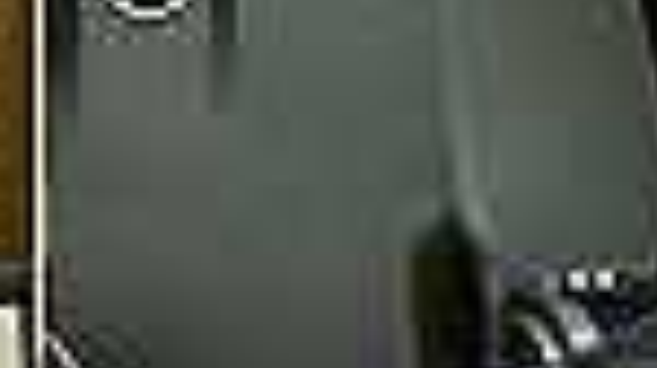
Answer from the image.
Along the viewing direction, how far away is the surface at x=267, y=39 in centimeters?

45.8 centimeters.

Depth to the surface at x=381, y=74, please. Give it in centimeters.

46.8 centimeters.

Work out how far the surface at x=65, y=162 is from the surface at x=267, y=39. Give it in centimeters.

12.8 centimeters.

From this vantage point, how far off is the surface at x=118, y=249 in centimeters?

41.5 centimeters.

How far from the surface at x=328, y=328 is the surface at x=381, y=74 in centimeters?

15.1 centimeters.

Range to the surface at x=39, y=170 in centimeters?

41.7 centimeters.

How far is the surface at x=197, y=162 from me, looking through this camera in centimeters?

43.3 centimeters.

